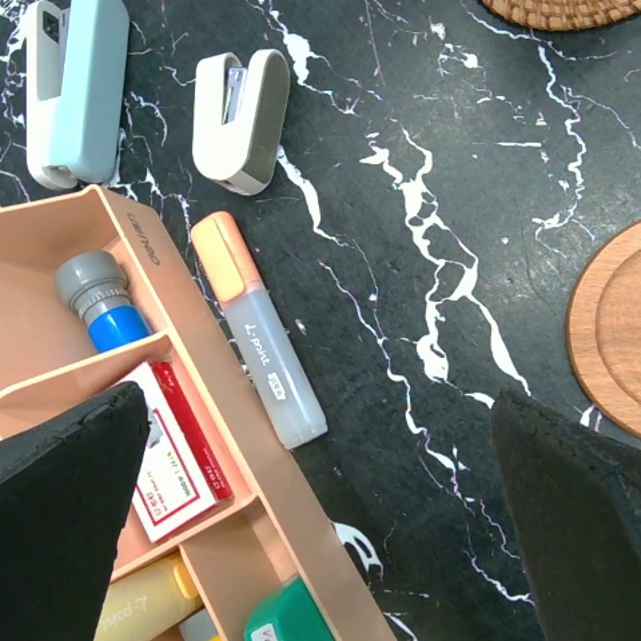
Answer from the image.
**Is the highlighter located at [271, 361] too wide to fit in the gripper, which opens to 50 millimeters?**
No

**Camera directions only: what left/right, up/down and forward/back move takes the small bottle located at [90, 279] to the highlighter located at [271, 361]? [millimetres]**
right: 91, down: 38, back: 22

